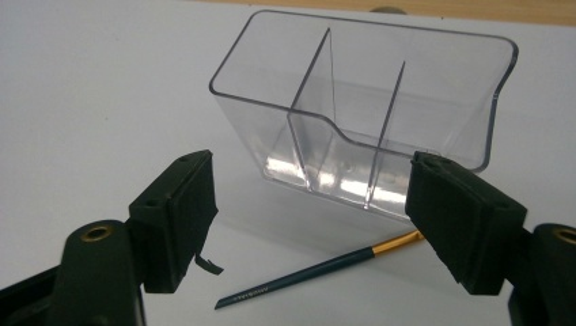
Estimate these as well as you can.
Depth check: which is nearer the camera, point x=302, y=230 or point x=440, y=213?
Point x=440, y=213.
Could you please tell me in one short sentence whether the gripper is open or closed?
The gripper is open.
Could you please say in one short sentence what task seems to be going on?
The gripper seems to be about to pick up the brush, perhaps to put it in the divided organizer.
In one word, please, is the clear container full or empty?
Empty
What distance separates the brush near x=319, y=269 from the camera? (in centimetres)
~19.0cm.
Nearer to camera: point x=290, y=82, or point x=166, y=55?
Point x=290, y=82.
